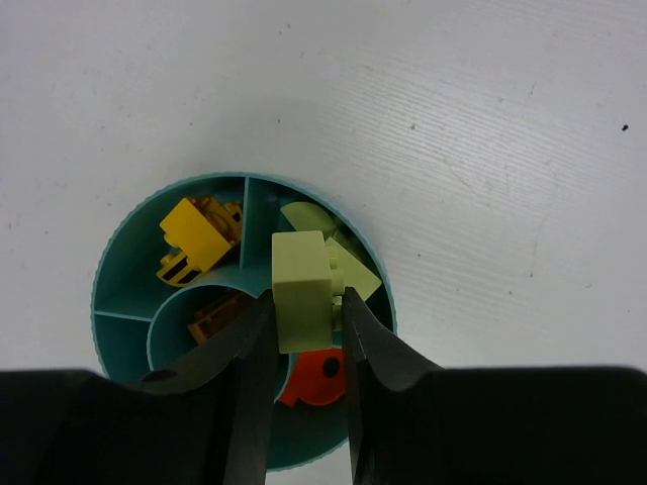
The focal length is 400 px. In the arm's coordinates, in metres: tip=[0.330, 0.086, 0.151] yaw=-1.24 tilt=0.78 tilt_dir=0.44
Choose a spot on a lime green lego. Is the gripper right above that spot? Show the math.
Lime green lego: at (301, 288)
Where the gripper would land: (311, 296)
Error right in the image ~ -0.001 m
Error up in the image ~ 0.007 m
Image right, in the arm's axes = (cos(yaw), sin(yaw)) = (cos(-1.24), sin(-1.24)) = (0.325, -0.946)
Image up, in the arm's axes = (-sin(yaw), cos(yaw)) = (0.946, 0.325)
Move = error right * image right + error up * image up = -0.001 * (0.325, -0.946) + 0.007 * (0.946, 0.325) = (0.006, 0.003) m
Goal = tip + move = (0.330, 0.086) + (0.006, 0.003) = (0.336, 0.089) m
Distance to move = sqrt(0.006**2 + 0.003**2) = 0.007 m
Lined up (within 0.02 m)? 0.007 < 0.02, so yes
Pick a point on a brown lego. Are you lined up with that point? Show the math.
Brown lego: at (213, 316)
Where the gripper would land: (311, 296)
Error right in the image ~ -0.050 m
Error up in the image ~ -0.017 m
Image right, in the arm's axes = (cos(yaw), sin(yaw)) = (cos(-1.24), sin(-1.24)) = (0.325, -0.946)
Image up, in the arm's axes = (-sin(yaw), cos(yaw)) = (0.946, 0.325)
Move = error right * image right + error up * image up = -0.050 * (0.325, -0.946) + (-0.017) * (0.946, 0.325) = (-0.032, 0.042) m
Goal = tip + move = (0.330, 0.086) + (-0.032, 0.042) = (0.298, 0.128) m
Distance to move = sqrt((-0.032)**2 + 0.042**2) = 0.053 m
Lined up (within 0.02 m)? 0.053 >= 0.02, so no
